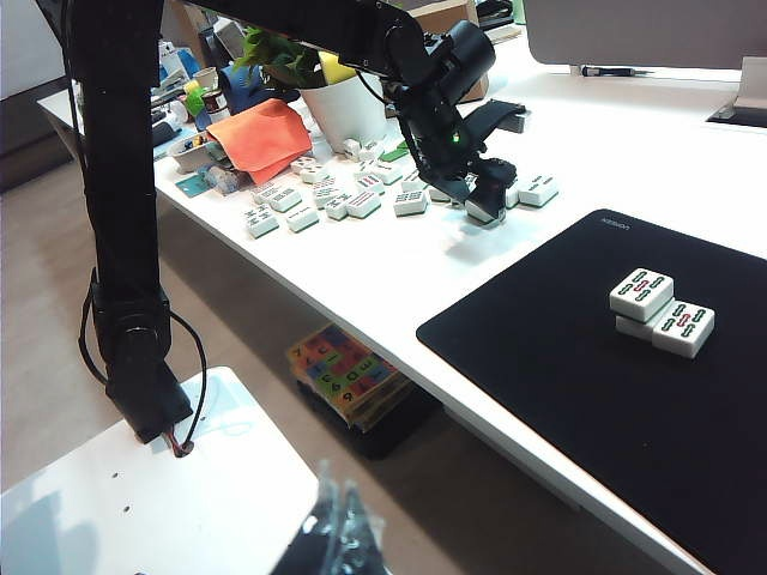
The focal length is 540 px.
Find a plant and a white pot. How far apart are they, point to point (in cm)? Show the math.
Plant: at (289, 65), depth ≈ 95.2 cm
White pot: at (348, 113), depth ≈ 99.1 cm
Offset across the image ≈ 12.1 cm
Depth offset = 99.1 - 95.2 = 3.9 cm
Straight-line distance = sqrt(offset across the image^2 + depth offset^2) = sqrt(12.1^2 + 3.9^2) = 12.7 cm
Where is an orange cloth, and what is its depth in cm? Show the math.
Position in the image: (261, 138)
Edges: (230, 159), (293, 111)
Span in pixels = sqrt((293 - 230)^2 + (159 - 111)^2) = 79 px
Physical span ≈ 15.5 cm
Distance from the camera = focal length * physical span / span in pixels = 540 * 15.5 / 79 = 105.9 cm
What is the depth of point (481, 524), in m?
1.16
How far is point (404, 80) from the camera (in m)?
0.54
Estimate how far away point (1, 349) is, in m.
2.28
